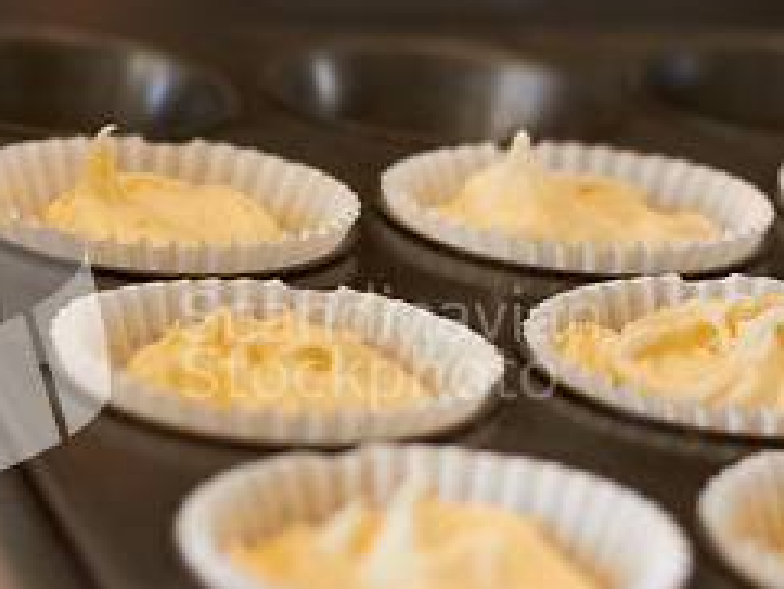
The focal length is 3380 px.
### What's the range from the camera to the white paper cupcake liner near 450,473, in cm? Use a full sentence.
The picture puts the white paper cupcake liner near 450,473 at a depth of 52.2 centimeters.

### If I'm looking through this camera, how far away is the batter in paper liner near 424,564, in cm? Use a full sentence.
From the look of it, the batter in paper liner near 424,564 is 48.8 centimeters from the camera.

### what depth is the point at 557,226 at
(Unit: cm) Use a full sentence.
The range from the camera to the point at 557,226 is 65.5 centimeters.

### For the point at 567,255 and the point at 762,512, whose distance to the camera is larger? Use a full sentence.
Of the two, the point at 567,255 and the point at 762,512, the farther is the point at 567,255.

